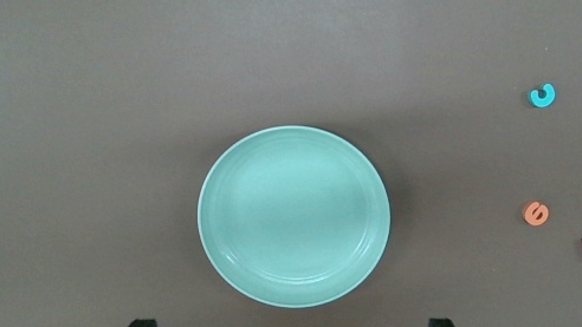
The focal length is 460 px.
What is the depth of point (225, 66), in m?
0.464
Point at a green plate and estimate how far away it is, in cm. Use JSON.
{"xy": [293, 209], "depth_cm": 49.1}
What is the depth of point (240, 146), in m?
0.459
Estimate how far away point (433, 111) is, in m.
0.475
